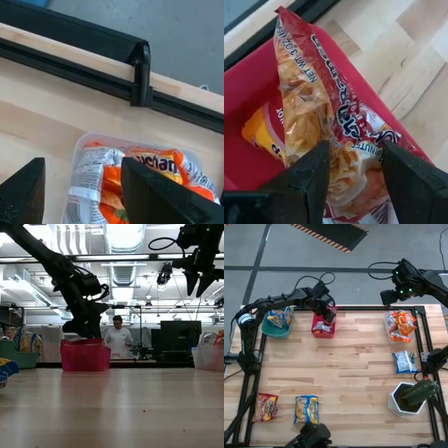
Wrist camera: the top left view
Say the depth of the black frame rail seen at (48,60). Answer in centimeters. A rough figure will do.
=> 34 cm
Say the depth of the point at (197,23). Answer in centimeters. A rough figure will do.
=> 131 cm
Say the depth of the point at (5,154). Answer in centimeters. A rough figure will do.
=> 33 cm
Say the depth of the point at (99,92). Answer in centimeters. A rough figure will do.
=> 35 cm
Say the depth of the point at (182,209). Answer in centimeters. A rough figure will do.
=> 7 cm
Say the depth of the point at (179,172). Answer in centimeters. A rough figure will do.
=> 26 cm
